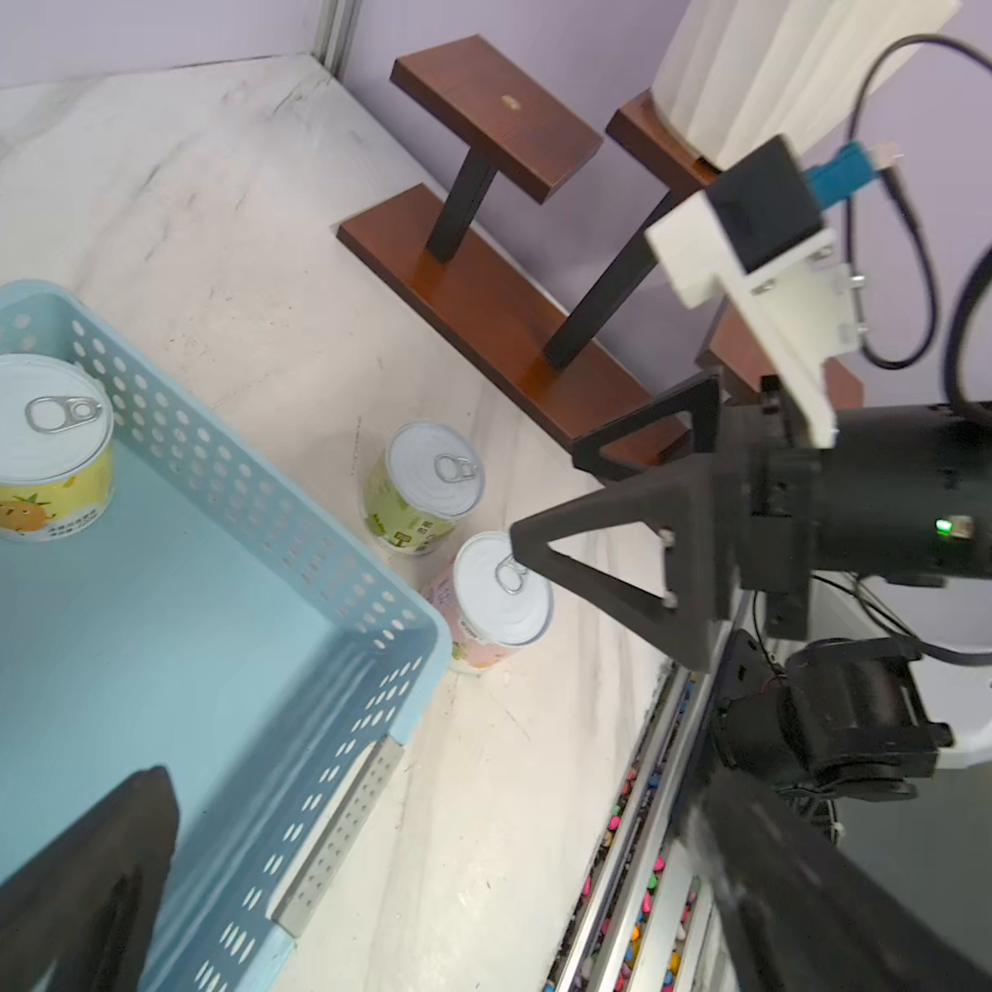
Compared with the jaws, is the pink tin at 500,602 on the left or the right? Confirmed: right.
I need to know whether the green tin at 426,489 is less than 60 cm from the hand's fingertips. yes
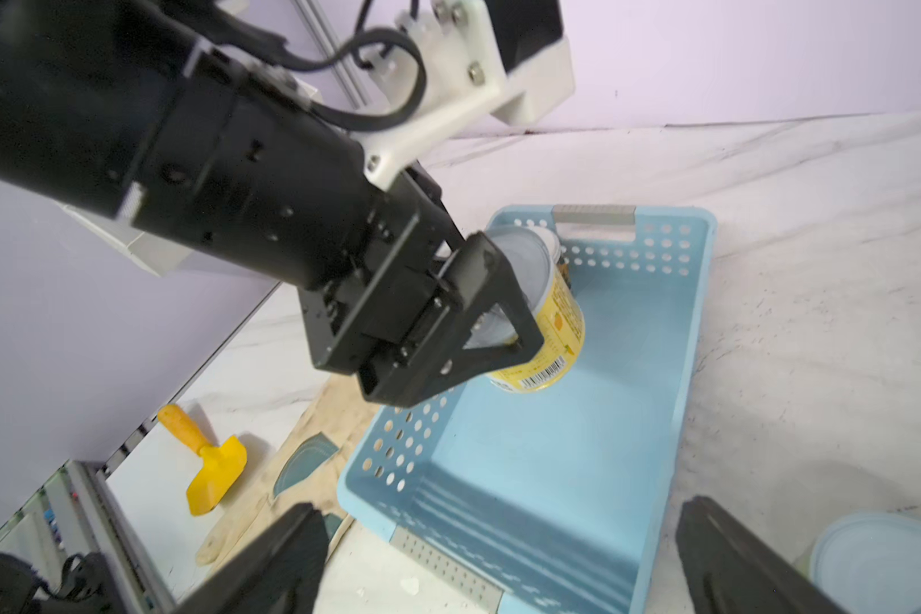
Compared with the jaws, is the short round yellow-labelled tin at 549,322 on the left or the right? Confirmed: right.
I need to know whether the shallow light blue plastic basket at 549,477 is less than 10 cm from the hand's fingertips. no
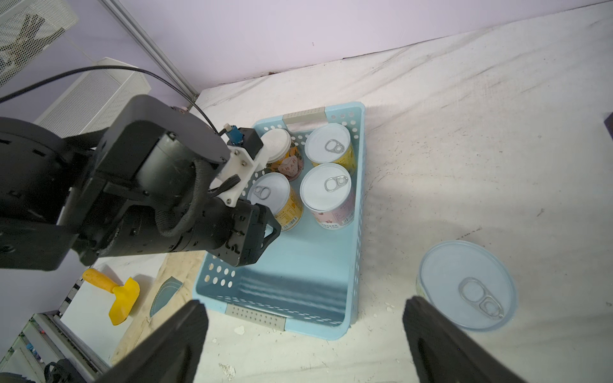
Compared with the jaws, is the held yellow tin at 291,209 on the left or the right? Confirmed: left.
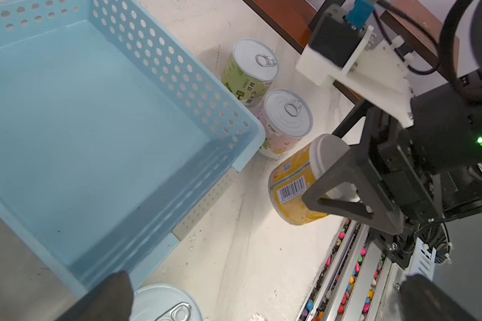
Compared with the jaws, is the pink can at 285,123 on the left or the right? Confirmed: right.
